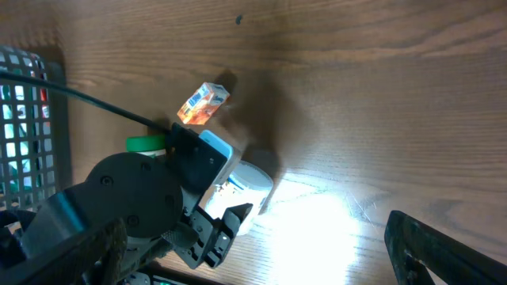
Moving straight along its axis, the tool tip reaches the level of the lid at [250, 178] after 24.7 cm.
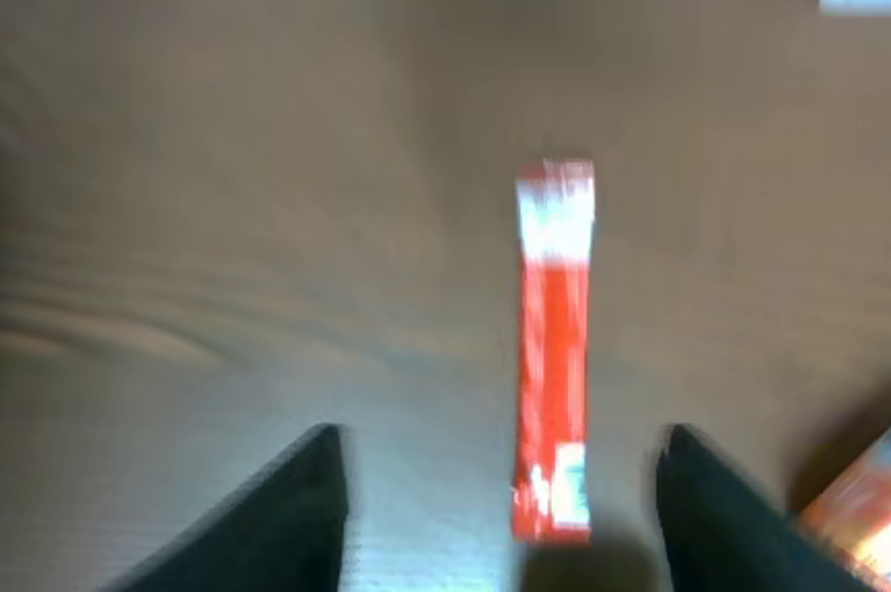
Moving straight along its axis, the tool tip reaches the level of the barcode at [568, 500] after 14.3 cm.
